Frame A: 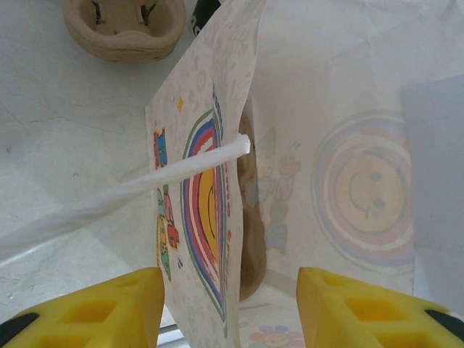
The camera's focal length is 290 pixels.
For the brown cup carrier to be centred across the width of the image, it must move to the right.
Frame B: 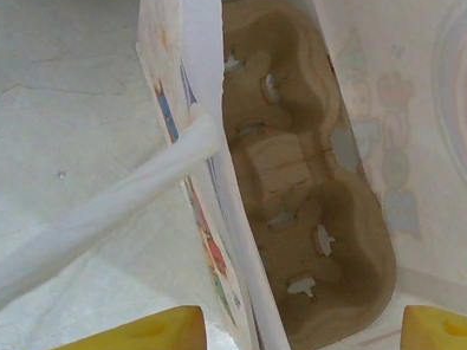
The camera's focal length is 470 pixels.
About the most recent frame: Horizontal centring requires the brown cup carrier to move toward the left.
